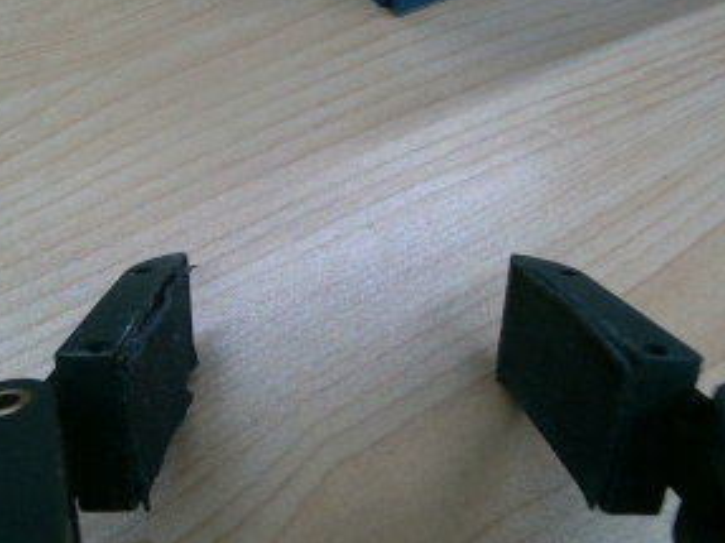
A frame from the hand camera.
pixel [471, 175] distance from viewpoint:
0.134m.
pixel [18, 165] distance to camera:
0.122m.
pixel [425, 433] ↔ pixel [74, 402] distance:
0.063m.
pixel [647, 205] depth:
0.136m.
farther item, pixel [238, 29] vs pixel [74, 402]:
Pixel [238, 29].
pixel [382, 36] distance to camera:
0.157m.
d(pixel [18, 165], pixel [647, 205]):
0.149m.
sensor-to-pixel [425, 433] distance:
0.103m.
